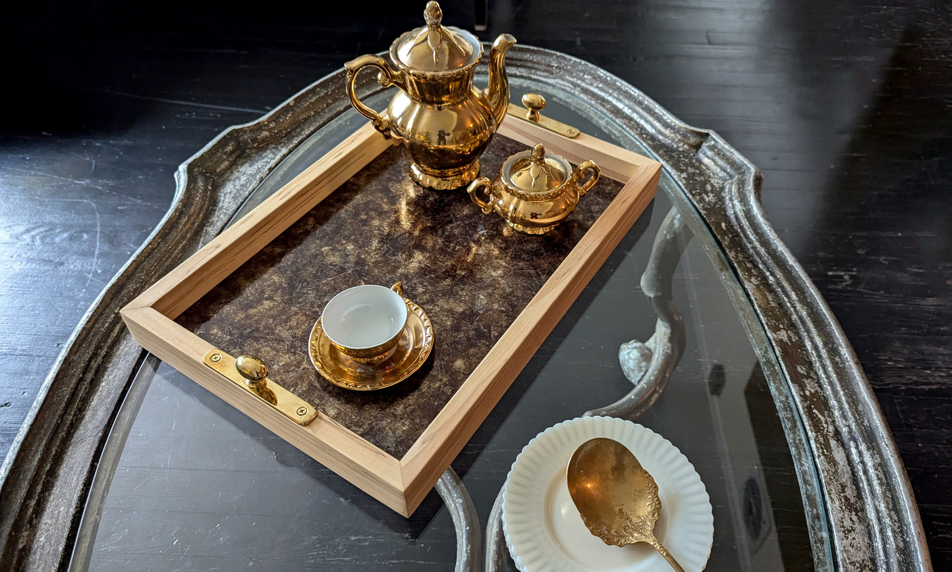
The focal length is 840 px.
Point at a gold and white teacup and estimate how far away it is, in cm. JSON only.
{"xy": [365, 320], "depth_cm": 77.7}
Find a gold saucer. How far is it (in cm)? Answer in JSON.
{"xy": [383, 369], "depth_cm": 75.4}
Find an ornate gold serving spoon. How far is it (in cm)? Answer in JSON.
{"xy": [615, 495], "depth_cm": 67.3}
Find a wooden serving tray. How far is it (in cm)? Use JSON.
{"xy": [434, 272], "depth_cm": 84.3}
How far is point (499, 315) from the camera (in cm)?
80.6
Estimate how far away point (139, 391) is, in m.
0.790
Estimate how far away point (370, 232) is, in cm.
88.1
